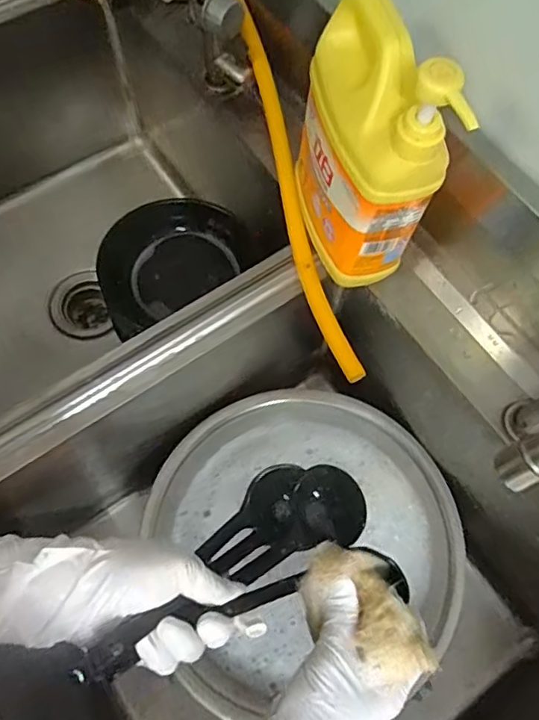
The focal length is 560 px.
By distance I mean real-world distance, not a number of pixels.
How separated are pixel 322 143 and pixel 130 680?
63.7 cm

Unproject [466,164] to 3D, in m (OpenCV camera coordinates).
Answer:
(0.191, -0.189, 0.537)

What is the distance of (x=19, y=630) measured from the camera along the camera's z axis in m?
0.34

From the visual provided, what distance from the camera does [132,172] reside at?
3.005 ft

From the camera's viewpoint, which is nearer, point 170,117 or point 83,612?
point 83,612

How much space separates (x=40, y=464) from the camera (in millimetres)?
501

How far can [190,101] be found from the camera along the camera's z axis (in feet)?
2.96

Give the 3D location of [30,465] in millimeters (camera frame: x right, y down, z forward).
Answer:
(-207, 91, 495)

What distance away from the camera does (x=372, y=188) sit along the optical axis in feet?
1.31

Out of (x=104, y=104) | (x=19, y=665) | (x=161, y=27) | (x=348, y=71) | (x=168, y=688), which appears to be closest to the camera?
(x=348, y=71)

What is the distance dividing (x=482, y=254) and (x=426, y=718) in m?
0.53

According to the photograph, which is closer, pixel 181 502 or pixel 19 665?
pixel 19 665

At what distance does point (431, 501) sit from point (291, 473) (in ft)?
1.03

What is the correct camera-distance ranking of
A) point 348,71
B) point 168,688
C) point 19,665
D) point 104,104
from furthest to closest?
1. point 104,104
2. point 168,688
3. point 19,665
4. point 348,71

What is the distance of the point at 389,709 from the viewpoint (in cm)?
36.1

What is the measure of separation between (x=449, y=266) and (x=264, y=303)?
0.19 m

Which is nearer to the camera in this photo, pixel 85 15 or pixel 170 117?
pixel 85 15

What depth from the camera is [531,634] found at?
69.0cm

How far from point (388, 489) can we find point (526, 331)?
0.27 m

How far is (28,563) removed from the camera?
0.34 metres

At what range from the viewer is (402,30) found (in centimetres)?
36.7

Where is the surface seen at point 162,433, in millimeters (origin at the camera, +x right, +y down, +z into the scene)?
(-125, 86, 666)
